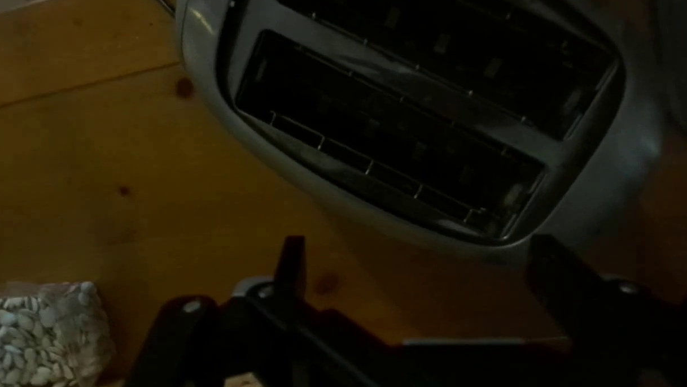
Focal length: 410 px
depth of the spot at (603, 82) 0.168 meters
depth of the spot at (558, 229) 0.180 meters
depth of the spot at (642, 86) 0.164 meters
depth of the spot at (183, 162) 0.393 meters
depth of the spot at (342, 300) 0.395 meters
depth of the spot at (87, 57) 0.385 meters
